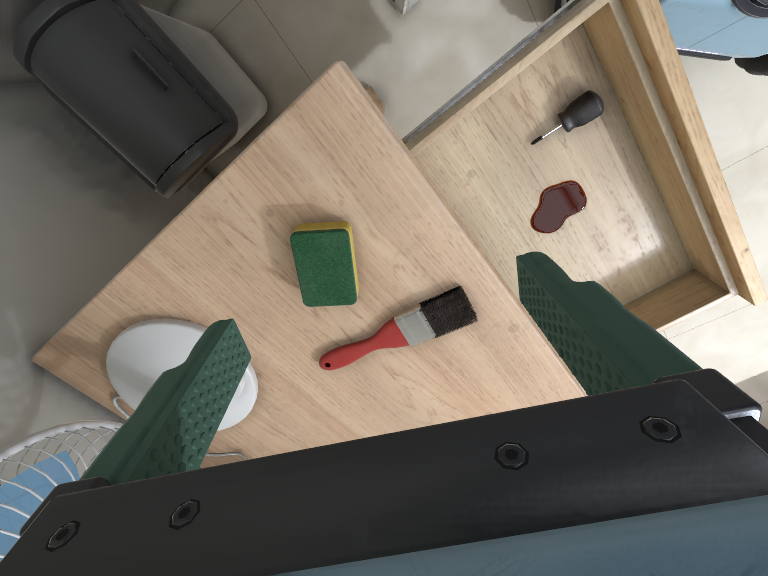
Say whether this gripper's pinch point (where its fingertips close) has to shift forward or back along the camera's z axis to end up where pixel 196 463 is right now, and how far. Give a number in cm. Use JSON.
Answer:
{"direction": "back", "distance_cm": 4.1}

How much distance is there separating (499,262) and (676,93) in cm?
30.4

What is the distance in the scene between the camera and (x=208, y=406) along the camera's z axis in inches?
4.81

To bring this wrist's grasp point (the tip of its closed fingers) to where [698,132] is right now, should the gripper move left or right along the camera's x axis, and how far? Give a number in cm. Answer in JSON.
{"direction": "right", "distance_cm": 35.7}

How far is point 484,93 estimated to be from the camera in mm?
443

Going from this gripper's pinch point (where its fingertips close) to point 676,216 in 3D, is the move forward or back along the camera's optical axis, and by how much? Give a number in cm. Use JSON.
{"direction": "forward", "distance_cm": 41.9}

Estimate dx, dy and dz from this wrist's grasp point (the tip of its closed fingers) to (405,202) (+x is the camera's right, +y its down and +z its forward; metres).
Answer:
(0.027, -0.103, 0.274)

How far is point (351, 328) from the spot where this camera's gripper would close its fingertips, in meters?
0.367

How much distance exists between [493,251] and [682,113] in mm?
285

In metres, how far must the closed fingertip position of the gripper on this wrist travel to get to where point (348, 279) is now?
0.291

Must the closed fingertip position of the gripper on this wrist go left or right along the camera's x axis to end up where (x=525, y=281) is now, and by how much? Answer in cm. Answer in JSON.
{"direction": "right", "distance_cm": 5.3}

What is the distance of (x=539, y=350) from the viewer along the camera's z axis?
0.526m

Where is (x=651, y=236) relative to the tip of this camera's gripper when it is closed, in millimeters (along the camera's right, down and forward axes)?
(425, -89, 455)

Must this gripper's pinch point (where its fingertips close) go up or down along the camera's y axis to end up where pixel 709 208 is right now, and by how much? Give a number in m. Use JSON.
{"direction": "up", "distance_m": 0.110}

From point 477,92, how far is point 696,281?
1.554ft

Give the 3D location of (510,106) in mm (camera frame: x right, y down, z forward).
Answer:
(171, -245, 520)

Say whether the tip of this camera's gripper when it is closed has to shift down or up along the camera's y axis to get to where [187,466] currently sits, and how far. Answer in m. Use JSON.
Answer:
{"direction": "down", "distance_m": 0.041}

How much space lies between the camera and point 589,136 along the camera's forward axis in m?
0.536

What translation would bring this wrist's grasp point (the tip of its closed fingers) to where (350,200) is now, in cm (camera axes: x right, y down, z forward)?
(-3.4, -10.5, 27.5)

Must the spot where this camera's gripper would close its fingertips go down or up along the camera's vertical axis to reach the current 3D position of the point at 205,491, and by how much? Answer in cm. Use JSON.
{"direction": "down", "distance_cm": 2.5}
